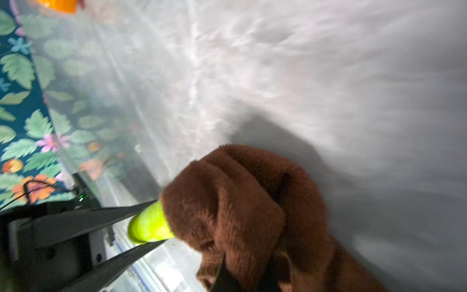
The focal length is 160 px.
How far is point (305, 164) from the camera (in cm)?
7.4
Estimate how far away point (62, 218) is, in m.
0.135
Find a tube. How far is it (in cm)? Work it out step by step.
Pixel: (150, 225)
Edge pixels: (141, 211), (153, 241)
Size in the image = √((153 - 141)² + (241 - 211)²) = 32 px
Real size ≈ 2.7 cm
Distance = focal length × real size / size in the image = 160 × 2.7 / 32 = 13.5 cm
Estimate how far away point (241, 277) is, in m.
0.061
